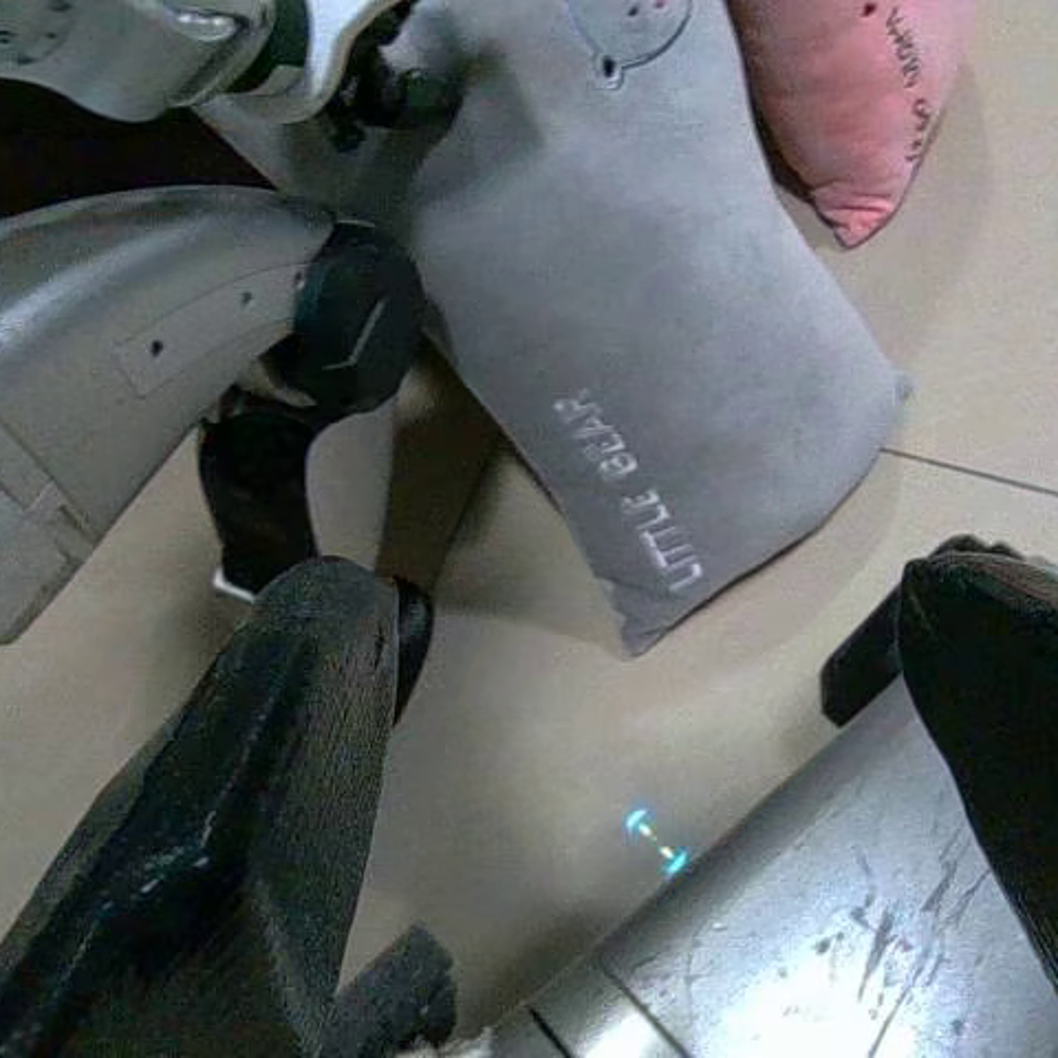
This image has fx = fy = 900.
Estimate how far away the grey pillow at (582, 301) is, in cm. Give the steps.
Real size ≈ 19.9 cm
Opposite edges: (452, 362), (780, 210)
Apparent size = √((780 - 452)² + (362 - 210)²) = 362 px
Depth = focal length · real size / apparent size = 900 · 19.9 / 362 = 49.5 cm
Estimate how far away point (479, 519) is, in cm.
64.0
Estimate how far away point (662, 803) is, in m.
0.55
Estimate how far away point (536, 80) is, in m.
0.41
